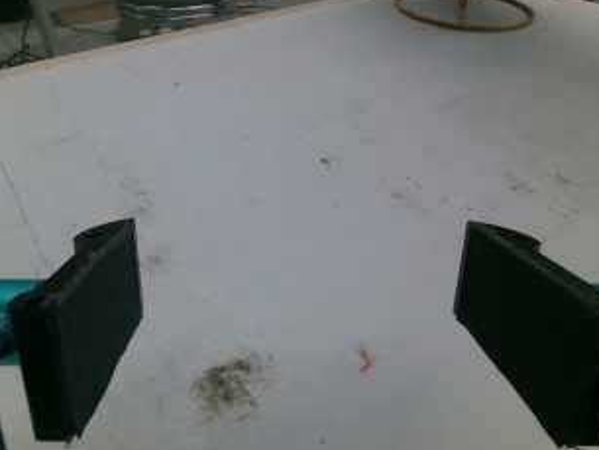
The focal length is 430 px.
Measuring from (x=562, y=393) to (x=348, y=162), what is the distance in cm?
21.9

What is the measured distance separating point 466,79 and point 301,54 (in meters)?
0.151

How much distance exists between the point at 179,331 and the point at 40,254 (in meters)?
0.088

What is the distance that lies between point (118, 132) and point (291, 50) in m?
0.205

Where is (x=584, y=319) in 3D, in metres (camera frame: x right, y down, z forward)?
(0.044, 0.015, 0.070)

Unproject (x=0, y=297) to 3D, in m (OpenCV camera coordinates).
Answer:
(-0.053, 0.013, 0.071)

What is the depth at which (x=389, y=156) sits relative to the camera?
0.289m

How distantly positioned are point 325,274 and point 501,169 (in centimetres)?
15.2

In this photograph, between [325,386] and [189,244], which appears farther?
[189,244]

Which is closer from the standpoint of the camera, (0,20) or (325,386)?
(325,386)

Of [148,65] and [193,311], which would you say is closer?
[193,311]

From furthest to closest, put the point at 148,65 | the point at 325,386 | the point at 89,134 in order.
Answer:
the point at 148,65, the point at 89,134, the point at 325,386

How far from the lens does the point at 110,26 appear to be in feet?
5.970

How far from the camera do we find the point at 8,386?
15.3 centimetres

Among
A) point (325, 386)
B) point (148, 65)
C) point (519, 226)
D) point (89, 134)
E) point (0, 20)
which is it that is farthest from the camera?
point (0, 20)

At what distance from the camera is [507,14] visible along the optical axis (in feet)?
1.762

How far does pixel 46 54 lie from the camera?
163.8 cm

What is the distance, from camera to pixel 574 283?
0.245 feet

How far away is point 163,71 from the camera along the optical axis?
36.7 centimetres

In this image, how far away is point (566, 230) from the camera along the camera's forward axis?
0.809ft

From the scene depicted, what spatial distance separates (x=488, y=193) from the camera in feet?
0.875

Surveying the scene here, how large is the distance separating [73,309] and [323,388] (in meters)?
0.118

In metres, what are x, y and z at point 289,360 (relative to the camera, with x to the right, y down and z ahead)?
(-0.004, 0.055, 0.173)
